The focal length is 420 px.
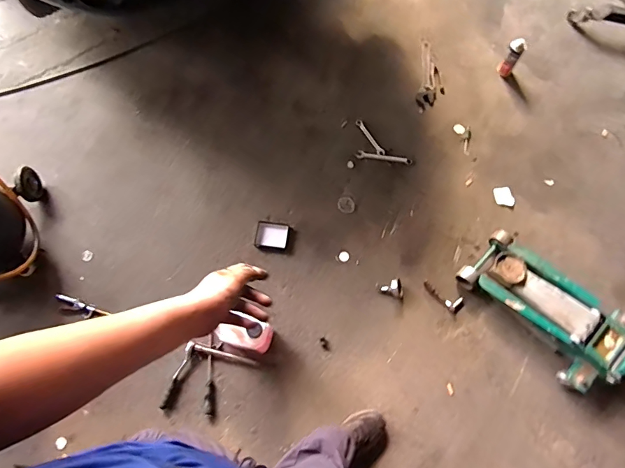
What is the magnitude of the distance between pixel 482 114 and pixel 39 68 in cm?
184.0

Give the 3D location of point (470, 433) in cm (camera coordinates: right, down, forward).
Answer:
(50.9, 64.2, 133.5)

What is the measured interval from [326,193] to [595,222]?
1.02 meters

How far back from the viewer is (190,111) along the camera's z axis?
1.75 metres

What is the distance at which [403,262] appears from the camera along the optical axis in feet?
4.92

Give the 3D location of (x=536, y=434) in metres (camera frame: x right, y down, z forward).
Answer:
(0.713, 0.638, 1.321)

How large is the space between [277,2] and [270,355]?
1.43 m

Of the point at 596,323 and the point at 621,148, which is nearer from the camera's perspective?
the point at 596,323

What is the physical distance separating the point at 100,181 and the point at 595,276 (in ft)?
6.06

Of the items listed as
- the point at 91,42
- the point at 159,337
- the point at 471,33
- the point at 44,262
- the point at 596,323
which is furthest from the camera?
the point at 471,33

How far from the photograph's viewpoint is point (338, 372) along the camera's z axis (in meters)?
1.41

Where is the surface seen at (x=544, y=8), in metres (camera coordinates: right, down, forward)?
(1.081, -1.052, 1.930)

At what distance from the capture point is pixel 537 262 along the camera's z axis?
138.4 centimetres

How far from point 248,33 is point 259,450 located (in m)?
1.62

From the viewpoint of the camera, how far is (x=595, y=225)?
1.55m

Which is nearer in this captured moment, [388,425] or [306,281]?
[388,425]

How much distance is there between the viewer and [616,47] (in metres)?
1.78

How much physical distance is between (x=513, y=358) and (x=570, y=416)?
241 mm

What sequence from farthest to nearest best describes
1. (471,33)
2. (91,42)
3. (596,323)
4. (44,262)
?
(471,33) → (91,42) → (44,262) → (596,323)

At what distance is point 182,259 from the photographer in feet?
5.02

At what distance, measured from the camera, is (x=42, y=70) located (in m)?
1.71

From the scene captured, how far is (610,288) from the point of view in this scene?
1.45 metres
